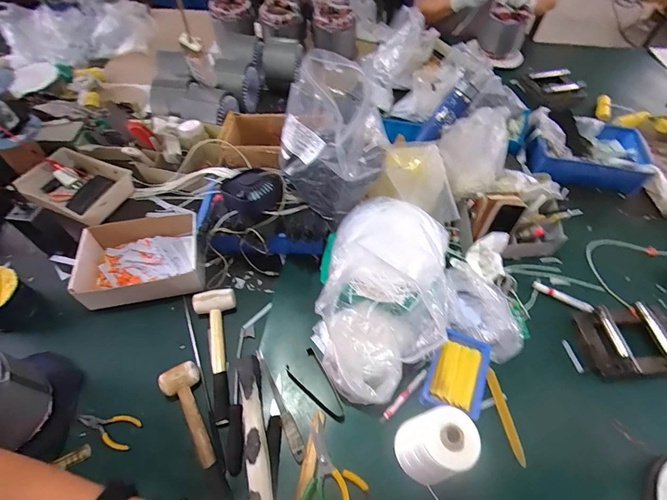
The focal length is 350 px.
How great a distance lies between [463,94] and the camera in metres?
0.909

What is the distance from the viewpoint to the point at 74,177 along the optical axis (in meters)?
0.982

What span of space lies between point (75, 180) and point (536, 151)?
52.22 inches

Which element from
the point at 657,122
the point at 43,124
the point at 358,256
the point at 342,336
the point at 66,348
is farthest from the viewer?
the point at 657,122

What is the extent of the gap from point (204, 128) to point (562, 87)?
4.055 ft

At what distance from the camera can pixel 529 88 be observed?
1.261m

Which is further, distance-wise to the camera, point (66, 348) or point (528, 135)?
point (528, 135)

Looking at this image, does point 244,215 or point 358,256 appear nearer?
point 358,256

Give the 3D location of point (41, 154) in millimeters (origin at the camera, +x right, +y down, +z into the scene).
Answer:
(-783, -256, 941)

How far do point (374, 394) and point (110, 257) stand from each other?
0.679 m

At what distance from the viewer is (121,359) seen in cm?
71.6

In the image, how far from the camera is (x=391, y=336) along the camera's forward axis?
63.9cm

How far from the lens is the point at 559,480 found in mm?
588

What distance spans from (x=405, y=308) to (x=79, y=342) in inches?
26.86

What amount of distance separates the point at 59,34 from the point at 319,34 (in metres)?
0.977

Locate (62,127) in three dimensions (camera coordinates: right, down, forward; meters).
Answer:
(-0.775, -0.351, 1.005)

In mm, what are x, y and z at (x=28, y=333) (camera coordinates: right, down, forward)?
(-647, 177, 744)

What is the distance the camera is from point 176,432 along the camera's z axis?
63.7 centimetres

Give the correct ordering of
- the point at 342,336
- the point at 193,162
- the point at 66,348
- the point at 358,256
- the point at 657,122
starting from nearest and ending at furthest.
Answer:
the point at 358,256 → the point at 342,336 → the point at 66,348 → the point at 193,162 → the point at 657,122

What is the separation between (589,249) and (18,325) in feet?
4.389

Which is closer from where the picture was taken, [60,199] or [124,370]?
[124,370]

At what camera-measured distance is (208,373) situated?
2.218 ft

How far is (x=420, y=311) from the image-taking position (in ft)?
2.075
